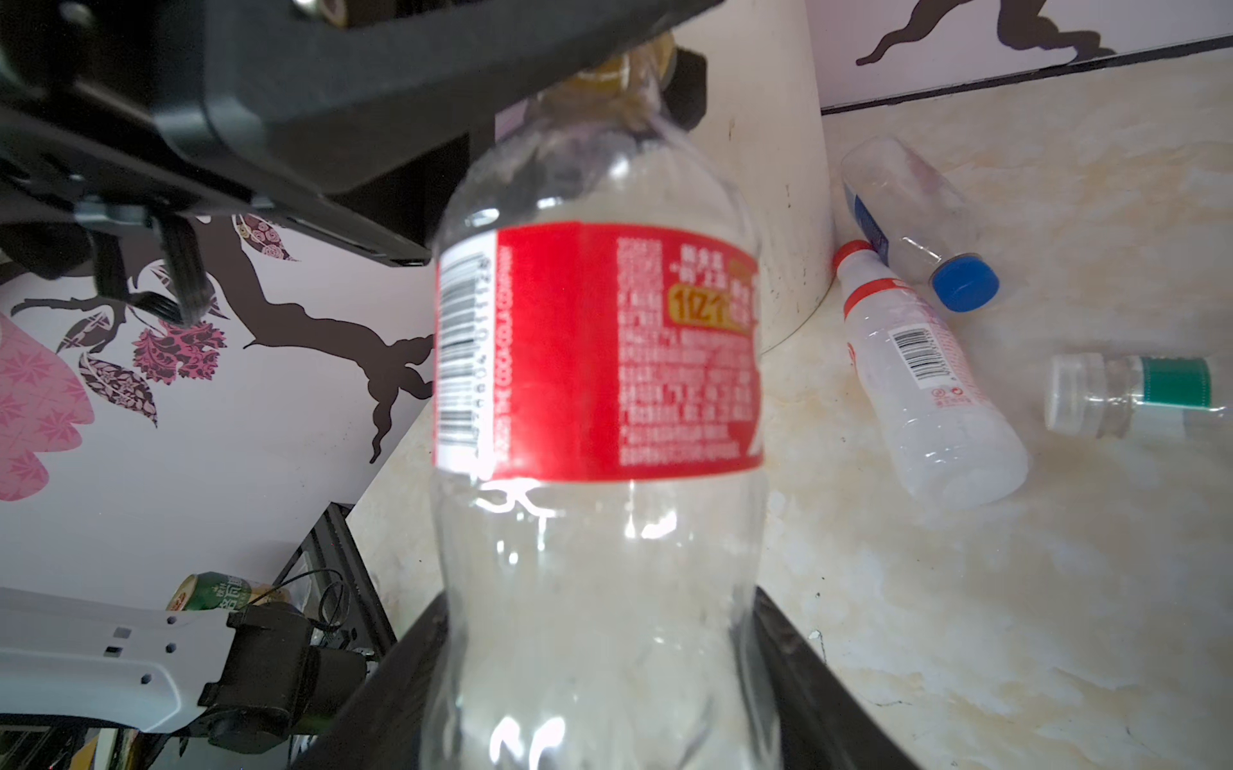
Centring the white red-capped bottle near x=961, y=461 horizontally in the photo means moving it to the left.
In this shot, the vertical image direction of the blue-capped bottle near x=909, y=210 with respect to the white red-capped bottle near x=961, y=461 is up.
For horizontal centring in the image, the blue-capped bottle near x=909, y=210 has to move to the left.
